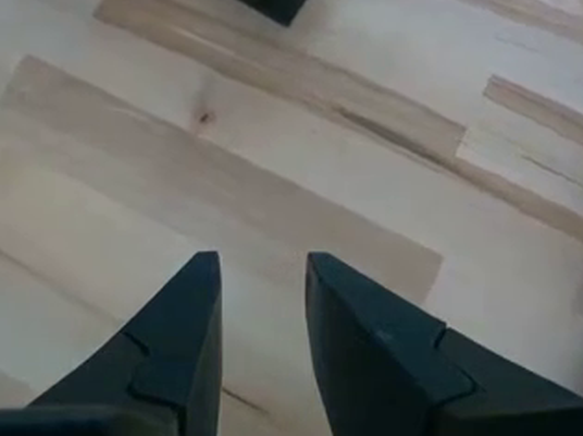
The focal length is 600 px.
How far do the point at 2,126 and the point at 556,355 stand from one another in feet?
0.886

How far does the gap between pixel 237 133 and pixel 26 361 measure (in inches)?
5.51

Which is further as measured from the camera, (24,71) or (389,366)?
(24,71)

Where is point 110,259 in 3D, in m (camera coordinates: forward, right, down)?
(0.269, -0.083, 0.019)

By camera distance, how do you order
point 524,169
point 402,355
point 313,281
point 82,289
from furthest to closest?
point 524,169 > point 82,289 > point 313,281 > point 402,355

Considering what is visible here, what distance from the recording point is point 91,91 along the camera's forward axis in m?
0.277

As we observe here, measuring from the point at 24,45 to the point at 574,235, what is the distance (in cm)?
27.1

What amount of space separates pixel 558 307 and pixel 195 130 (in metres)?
0.178

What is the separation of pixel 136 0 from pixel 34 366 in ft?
0.587

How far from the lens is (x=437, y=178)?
0.929 feet

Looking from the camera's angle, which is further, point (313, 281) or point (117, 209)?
point (117, 209)

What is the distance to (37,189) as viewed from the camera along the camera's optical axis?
270mm

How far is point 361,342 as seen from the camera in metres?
0.082

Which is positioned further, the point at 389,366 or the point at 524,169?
the point at 524,169

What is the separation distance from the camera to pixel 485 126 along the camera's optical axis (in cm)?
28.8

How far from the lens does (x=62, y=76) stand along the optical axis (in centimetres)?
27.7

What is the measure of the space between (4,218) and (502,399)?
0.838ft

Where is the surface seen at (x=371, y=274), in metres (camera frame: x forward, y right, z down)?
(0.276, 0.034, 0.024)

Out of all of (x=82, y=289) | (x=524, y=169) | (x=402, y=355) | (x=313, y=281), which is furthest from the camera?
(x=524, y=169)

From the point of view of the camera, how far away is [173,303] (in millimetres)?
82

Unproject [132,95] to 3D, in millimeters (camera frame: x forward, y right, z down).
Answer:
(278, -76, -59)

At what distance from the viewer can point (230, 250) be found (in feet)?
0.896

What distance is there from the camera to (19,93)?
275 millimetres
